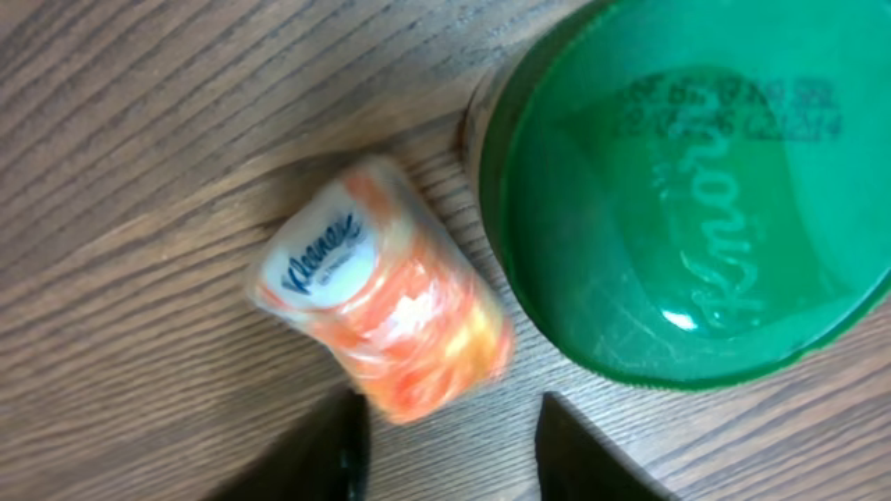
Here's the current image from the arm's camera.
- Would you say the end effector should go up or down, in its camera view, to point directly at the green-lidded jar?
(A) up (B) down
- (A)
- To get my fingers lined up with the green-lidded jar, which way and how far do I move sideways?
(A) 31 millimeters to the left (B) 31 millimeters to the right
- (B)
